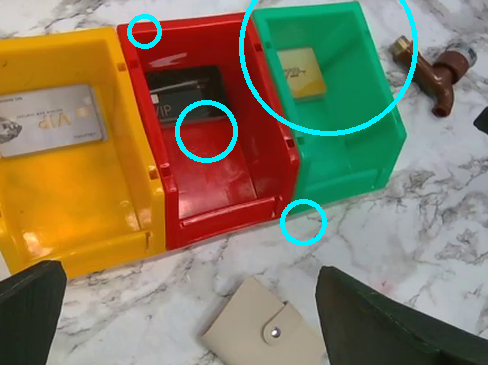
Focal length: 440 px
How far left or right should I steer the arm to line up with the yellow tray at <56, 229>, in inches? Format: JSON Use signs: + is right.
{"right_in": -5}
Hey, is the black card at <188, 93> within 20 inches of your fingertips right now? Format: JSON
{"answer": true}
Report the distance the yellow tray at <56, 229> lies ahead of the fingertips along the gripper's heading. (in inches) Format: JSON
{"answer_in": 6}
